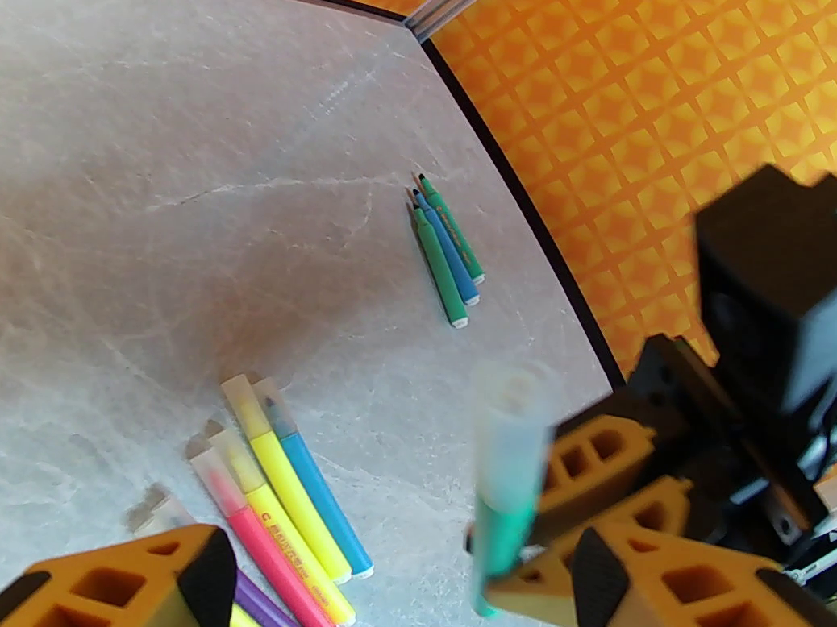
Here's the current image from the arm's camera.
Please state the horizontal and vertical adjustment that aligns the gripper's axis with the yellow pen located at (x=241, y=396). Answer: You'd move 70 millimetres to the left and 106 millimetres down.
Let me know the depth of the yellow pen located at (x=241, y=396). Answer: Roughly 287 millimetres from the viewpoint.
